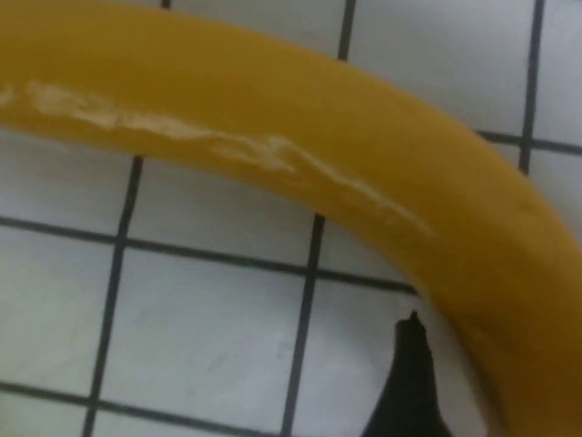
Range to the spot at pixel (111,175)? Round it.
17 cm.
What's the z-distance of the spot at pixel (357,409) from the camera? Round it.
15 cm.
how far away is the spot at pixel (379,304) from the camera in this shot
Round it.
16 cm.
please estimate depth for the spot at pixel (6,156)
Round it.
17 cm.
